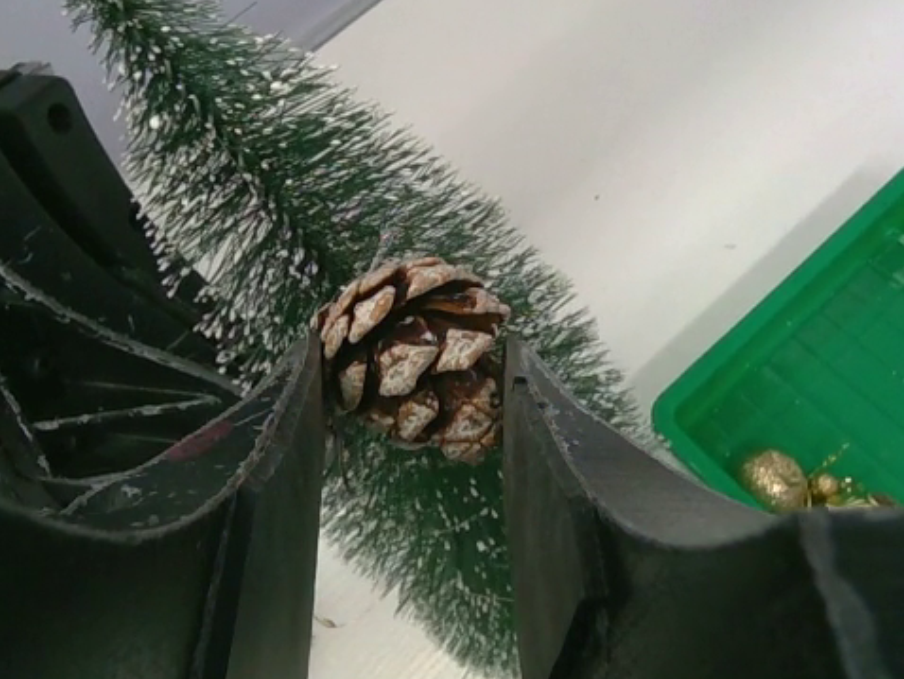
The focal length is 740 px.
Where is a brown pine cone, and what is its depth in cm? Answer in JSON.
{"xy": [411, 330], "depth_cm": 13.4}
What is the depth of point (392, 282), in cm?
13.6
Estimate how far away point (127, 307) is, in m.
0.180
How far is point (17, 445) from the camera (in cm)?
18.9
